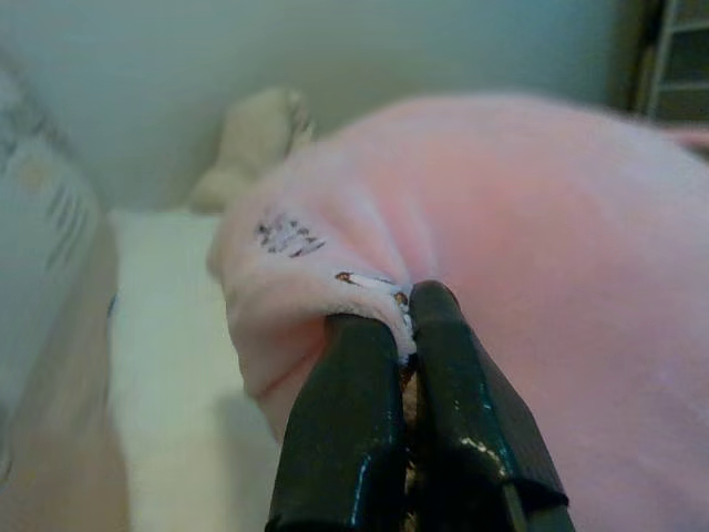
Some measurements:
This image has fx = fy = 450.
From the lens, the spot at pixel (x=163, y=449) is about 44.3 cm away.
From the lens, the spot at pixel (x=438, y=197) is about 11.9 cm away.
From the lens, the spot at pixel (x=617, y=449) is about 8.0 cm away.
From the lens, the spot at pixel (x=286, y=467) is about 5.8 cm away.
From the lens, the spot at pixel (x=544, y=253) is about 10.8 cm away.
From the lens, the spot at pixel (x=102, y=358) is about 53.7 cm away.
